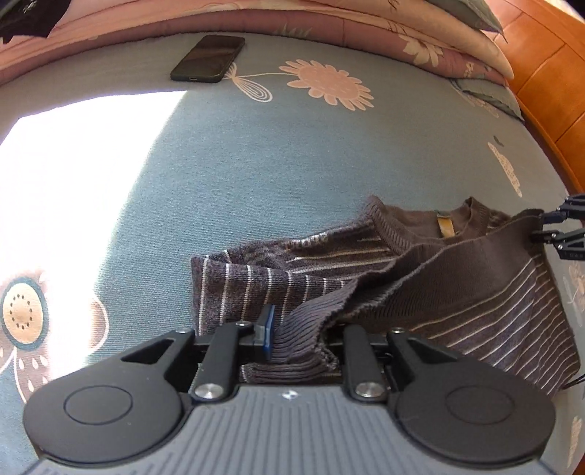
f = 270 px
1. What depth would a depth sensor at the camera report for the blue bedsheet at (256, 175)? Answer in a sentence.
It's 241 mm away.
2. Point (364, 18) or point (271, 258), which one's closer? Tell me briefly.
Point (271, 258), I think.
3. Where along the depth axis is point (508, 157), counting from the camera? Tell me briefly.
Close to 437 mm.
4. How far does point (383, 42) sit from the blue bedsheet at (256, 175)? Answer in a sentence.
The distance is about 509 mm.
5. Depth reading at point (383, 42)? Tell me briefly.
Estimated at 458 mm.
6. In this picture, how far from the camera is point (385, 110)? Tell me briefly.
About 359 mm from the camera.
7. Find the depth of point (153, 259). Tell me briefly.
Roughly 187 mm from the viewpoint.
